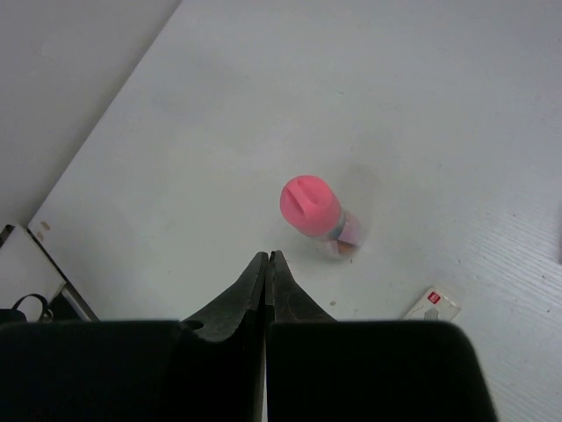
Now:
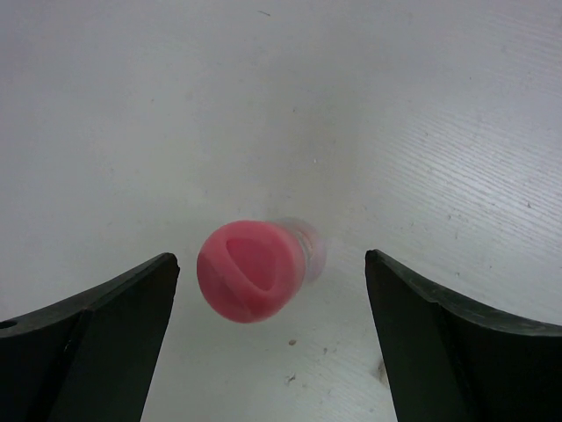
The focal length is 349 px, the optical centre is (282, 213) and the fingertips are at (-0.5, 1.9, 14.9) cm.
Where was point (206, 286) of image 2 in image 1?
[285, 206]
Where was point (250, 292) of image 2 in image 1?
[308, 204]
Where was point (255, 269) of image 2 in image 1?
[311, 194]
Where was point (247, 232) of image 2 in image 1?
[309, 178]
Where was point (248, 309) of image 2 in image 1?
[306, 215]
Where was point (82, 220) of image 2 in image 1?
[207, 210]
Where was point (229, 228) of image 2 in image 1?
[301, 177]
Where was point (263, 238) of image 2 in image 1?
[317, 181]
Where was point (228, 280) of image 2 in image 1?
[297, 198]
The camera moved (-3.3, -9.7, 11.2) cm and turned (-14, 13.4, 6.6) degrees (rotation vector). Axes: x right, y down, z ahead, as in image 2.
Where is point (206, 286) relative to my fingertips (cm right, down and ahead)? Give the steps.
Same point in image 1: (285, 206)
Lens distortion: small
With the camera's turn undone = (285, 206) rotated by (14, -13.4, -6.6) degrees = (194, 122)
Parallax in y = 122 − 286 = -164 px
Pixels from centre = 122 − 213 = -91 px
Depth = (focal length × move down − pixels from centre × move ahead) / parallax = (349 × (-9.7) − (-91) × 11.2) / (-164) = (-3385.3 − (-1019.2)) / (-164) = -2366.1 / (-164) = 14.4 cm
Right of the camera = (x − centre x) × depth / focal length = (206 − 282) × 14.4 / 349 = -3.1 cm
Down from the camera = (y − centre y) × depth / focal length = (286 − 213) × 14.4 / 349 = 3.0 cm
Offset = (right, down, depth) − fingertips = (-3.1, 3.0, 14.4) − (-0.5, 1.9, 14.9) = (-2.6, 1.1, -0.5) cm
Between the fingers? maybe
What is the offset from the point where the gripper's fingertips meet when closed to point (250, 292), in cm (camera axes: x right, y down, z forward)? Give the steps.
Same point in image 1: (308, 204)
Lens distortion: small
With the camera's turn undone = (308, 204) rotated by (14, -13.4, -6.6) degrees = (219, 117)
Parallax in y = 117 − 292 = -175 px
Pixels from centre = 117 − 213 = -96 px
Depth = (focal length × move down − pixels from centre × move ahead) / parallax = (349 × (-9.7) − (-96) × 11.2) / (-175) = (-3385.3 − (-1075.2)) / (-175) = -2310.1 / (-175) = 13.2 cm
Right of the camera = (x − centre x) × depth / focal length = (250 − 282) × 13.2 / 349 = -1.2 cm
Down from the camera = (y − centre y) × depth / focal length = (292 − 213) × 13.2 / 349 = 3.0 cm
Offset = (right, down, depth) − fingertips = (-1.2, 3.0, 13.2) − (-0.5, 1.9, 14.9) = (-0.7, 1.1, -1.7) cm
Between the fingers? yes
